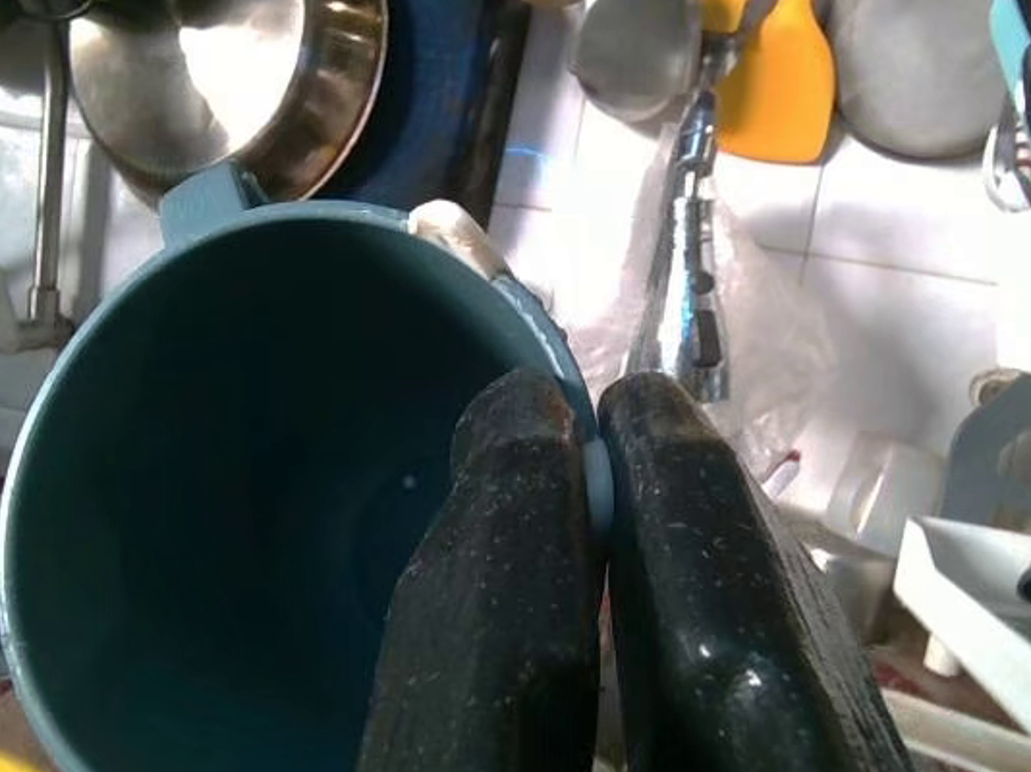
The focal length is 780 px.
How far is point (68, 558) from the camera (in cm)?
10.7
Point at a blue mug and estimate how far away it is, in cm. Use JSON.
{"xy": [141, 522], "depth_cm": 12.2}
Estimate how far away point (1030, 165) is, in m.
0.445
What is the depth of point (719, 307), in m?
0.432
